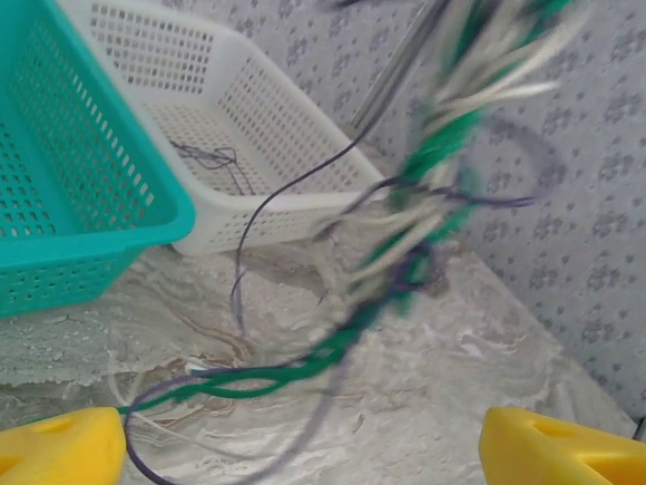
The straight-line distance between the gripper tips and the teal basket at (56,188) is 368 mm.
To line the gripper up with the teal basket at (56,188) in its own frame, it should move 213 mm left and 29 mm down.
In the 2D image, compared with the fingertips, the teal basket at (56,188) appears higher.
